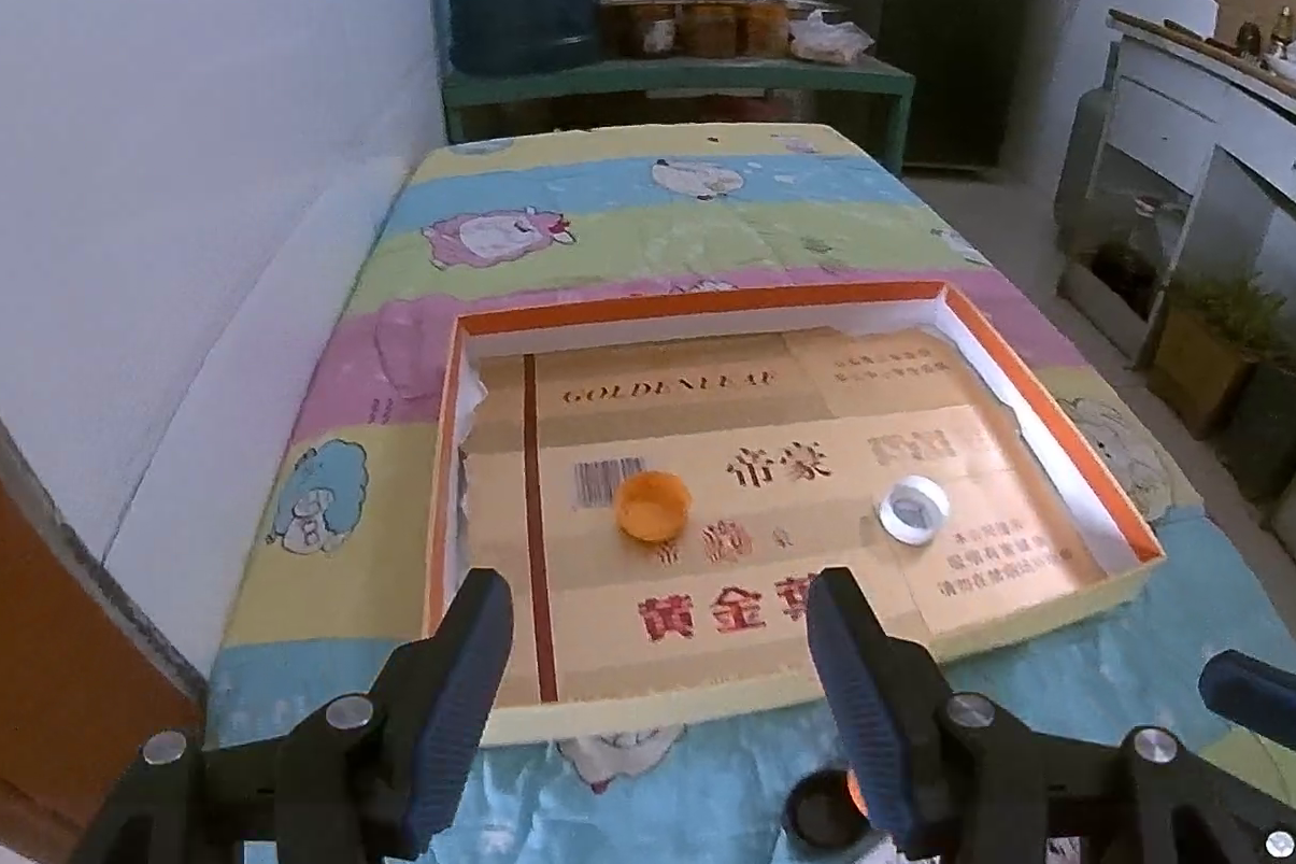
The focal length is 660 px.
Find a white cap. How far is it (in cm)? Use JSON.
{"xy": [911, 508], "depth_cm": 28.1}
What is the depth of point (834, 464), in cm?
30.2
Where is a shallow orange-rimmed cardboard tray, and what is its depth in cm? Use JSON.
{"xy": [701, 303], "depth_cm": 37.2}
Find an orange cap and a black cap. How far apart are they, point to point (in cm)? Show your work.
Orange cap: pixel (652, 505), depth ≈ 27.4 cm
Black cap: pixel (821, 808), depth ≈ 17.9 cm
Gap in the image plane ≈ 10.3 cm
Depth gap = 27.4 − 17.9 = 9.5 cm
Total distance = √(gap in the image plane² + depth gap²) = √(10.3² + 9.5²) = 14.0 cm
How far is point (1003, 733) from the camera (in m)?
0.070
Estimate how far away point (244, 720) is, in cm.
20.0
